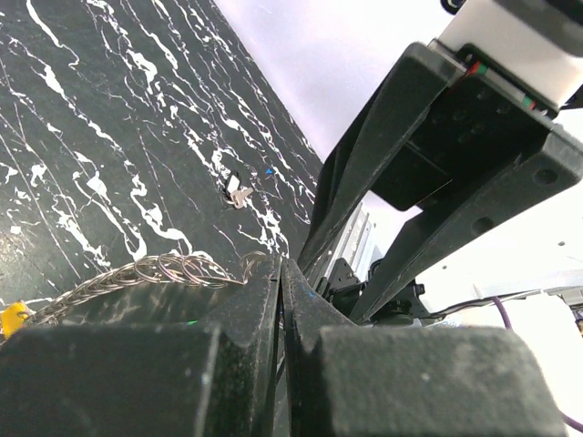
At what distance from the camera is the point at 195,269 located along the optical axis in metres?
0.38

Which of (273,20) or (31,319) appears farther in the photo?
(273,20)

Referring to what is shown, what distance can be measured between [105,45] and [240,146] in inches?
8.16

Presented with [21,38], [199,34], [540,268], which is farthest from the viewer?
[199,34]

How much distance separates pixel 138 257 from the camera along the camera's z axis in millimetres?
337

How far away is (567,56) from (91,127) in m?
0.37

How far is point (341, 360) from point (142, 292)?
0.33 meters

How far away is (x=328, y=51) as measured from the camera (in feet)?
2.05

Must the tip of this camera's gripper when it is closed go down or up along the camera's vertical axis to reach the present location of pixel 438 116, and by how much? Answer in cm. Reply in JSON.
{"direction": "up", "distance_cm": 6.6}

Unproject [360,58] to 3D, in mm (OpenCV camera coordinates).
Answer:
(131, -282, 616)

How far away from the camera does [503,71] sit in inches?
5.62

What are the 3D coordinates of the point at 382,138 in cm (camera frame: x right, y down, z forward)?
(4.5, -3.8, 16.3)

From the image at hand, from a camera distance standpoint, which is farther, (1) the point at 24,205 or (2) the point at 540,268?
(2) the point at 540,268

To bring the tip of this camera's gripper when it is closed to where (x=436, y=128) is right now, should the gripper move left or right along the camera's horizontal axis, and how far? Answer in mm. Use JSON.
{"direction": "right", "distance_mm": 73}

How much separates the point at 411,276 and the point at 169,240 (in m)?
0.27

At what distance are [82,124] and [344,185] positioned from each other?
29.2 centimetres

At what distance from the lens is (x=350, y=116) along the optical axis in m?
0.67

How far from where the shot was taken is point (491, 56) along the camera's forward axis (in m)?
0.14

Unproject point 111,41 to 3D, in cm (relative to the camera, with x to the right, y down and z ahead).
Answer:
(-20.0, -20.8, 40.8)

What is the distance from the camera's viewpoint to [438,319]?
0.81 metres

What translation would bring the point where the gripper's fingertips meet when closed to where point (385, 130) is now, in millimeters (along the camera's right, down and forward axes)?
(47, -59, 12)

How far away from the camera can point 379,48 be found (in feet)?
1.96

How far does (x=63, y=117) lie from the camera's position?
330 mm

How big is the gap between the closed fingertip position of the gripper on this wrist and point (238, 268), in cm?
29.1

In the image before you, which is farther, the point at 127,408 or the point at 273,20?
the point at 273,20

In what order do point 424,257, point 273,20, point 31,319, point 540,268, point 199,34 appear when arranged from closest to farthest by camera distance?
point 424,257
point 31,319
point 540,268
point 199,34
point 273,20

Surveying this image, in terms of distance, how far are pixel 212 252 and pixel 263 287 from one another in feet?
1.03
